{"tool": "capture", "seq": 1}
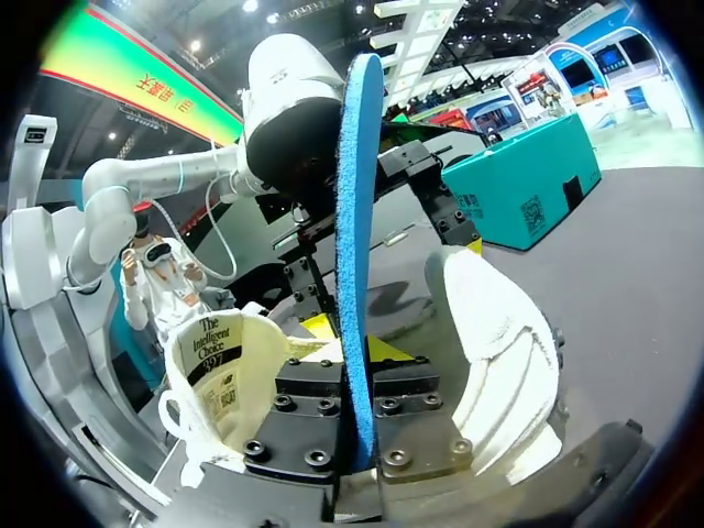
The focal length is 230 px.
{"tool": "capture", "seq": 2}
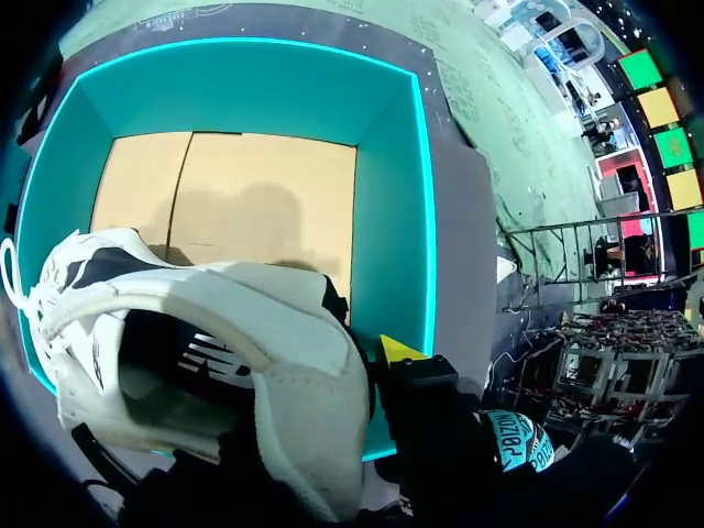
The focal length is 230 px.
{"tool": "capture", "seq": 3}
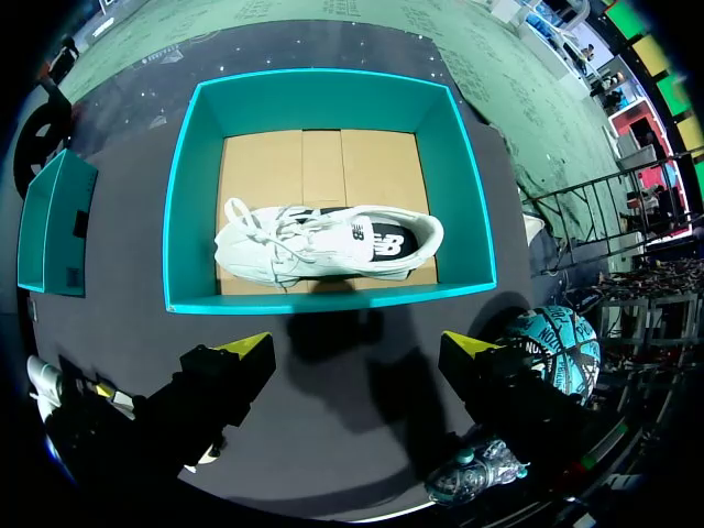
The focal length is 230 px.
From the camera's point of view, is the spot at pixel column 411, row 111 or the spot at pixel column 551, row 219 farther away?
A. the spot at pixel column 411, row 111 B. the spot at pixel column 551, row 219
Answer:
B.
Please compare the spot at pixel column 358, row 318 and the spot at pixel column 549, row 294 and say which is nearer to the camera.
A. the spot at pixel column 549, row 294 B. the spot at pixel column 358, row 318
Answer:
B.
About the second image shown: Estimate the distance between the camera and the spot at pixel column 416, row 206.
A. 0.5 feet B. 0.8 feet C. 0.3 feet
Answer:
A.
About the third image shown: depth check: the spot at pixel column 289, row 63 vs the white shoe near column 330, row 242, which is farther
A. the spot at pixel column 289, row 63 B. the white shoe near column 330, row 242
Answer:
A.
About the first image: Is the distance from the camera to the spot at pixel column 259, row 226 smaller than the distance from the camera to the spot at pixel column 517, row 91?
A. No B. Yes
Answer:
B.
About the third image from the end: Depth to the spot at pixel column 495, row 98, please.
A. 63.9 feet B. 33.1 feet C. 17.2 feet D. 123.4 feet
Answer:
C.
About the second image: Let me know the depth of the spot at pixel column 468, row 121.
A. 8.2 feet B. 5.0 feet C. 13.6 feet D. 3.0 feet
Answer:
B.
